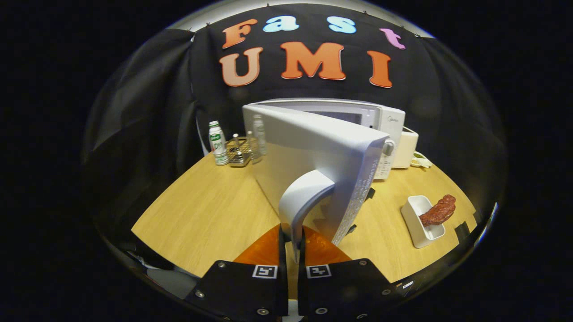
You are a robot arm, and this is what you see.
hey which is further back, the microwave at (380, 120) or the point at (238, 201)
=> The point at (238, 201).
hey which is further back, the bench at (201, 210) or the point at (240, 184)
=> The point at (240, 184).
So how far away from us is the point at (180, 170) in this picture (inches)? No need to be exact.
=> Roughly 31 inches.
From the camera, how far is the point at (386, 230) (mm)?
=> Roughly 244 millimetres.
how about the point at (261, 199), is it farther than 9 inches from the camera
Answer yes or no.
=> Yes.
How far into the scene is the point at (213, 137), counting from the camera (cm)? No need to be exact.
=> Roughly 48 centimetres.
